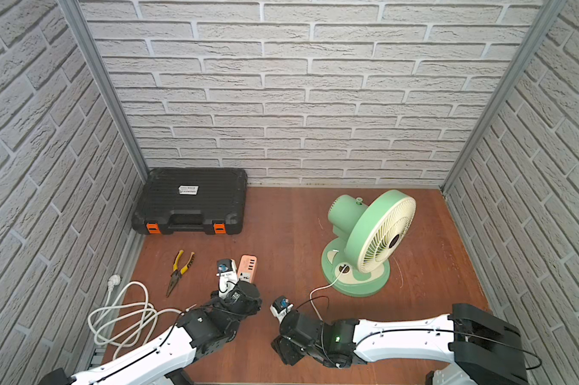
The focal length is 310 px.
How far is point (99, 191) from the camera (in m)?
0.926
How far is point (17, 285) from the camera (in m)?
0.640
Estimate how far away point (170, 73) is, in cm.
92.0
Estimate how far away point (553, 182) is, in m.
0.771
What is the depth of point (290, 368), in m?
0.815
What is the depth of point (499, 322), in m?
0.477
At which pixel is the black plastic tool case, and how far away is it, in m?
(210, 199), 1.103 m
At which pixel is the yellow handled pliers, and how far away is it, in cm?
(176, 273), 97.7 cm
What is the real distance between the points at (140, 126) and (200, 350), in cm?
81.4
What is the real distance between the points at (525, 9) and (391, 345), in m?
0.905
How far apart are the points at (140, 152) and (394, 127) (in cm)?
90.2
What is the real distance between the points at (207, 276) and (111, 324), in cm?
29.2
